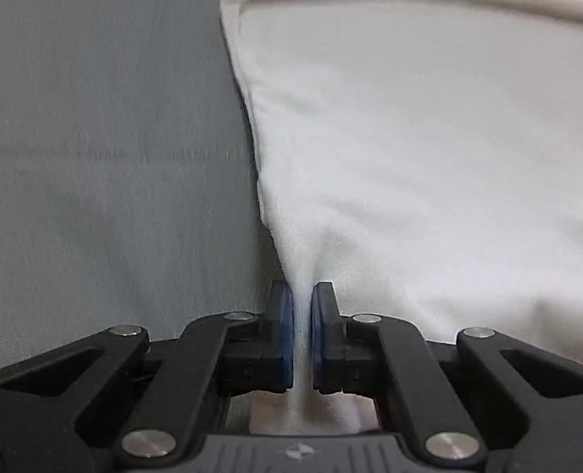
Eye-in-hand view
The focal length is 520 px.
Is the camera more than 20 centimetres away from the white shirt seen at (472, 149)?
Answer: yes
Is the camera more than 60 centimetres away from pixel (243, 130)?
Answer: no
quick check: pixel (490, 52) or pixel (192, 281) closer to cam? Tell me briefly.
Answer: That would be pixel (192, 281).
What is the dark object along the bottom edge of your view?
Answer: A black two-fingered gripper
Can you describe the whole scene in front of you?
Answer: A piece of white cloth lies over the right side of a plain grey surface that looks like fabric. My black gripper reaches in from the bottom, with its two fingers on either side of a fold at the cloth's left edge. No other objects are in view.
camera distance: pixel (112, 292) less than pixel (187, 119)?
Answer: yes
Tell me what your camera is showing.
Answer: My black gripper is at the edge of a white cloth lying on a grey surface.
